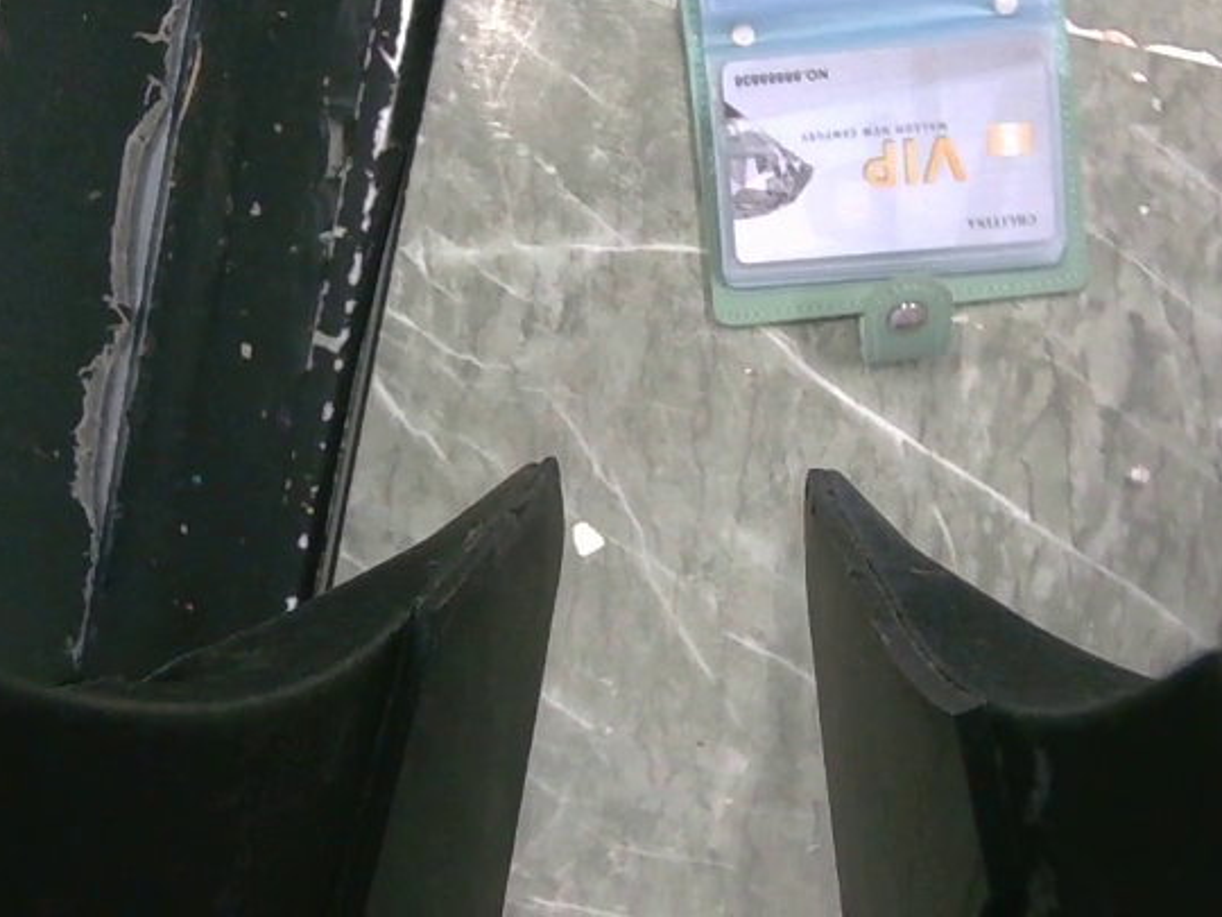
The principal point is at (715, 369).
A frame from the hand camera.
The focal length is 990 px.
**Along the camera axes (x right, y down, z forward), how far is the pale VIP credit card from the camera in each direction? Give signed values in cm.**
(4.6, -6.1, 26.3)

